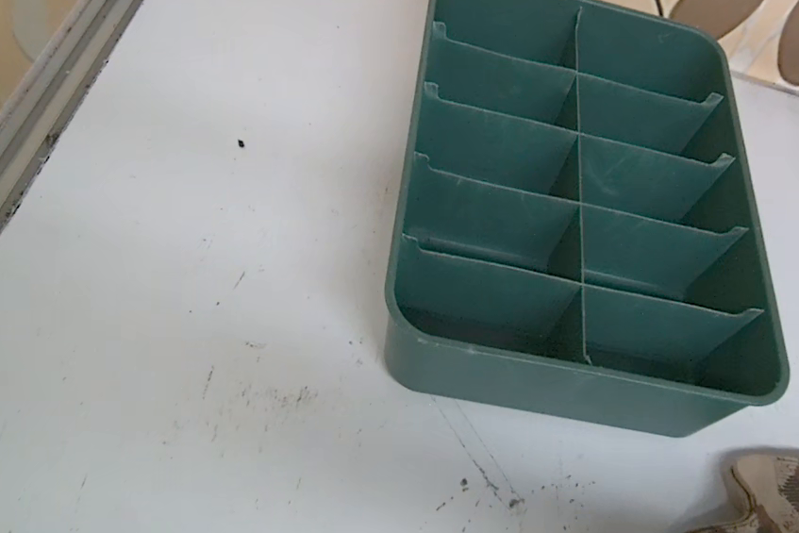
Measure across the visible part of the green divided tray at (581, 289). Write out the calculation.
True span ≈ 23.6 cm
Edges: (403, 174), (759, 231)
Span in pixels = √((759 − 403)² + (231 − 174)²) = 361 px
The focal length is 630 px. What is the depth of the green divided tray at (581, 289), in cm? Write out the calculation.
Distance = focal length × true span / span in pixels = 630 × 23.6 / 361 = 41.2 cm
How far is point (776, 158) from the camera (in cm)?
58.5
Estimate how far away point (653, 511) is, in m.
0.397
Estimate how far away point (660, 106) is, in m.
0.487
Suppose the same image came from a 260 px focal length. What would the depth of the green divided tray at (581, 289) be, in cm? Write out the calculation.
Distance = focal length × true span / span in pixels = 260 × 23.6 / 361 = 17.0 cm
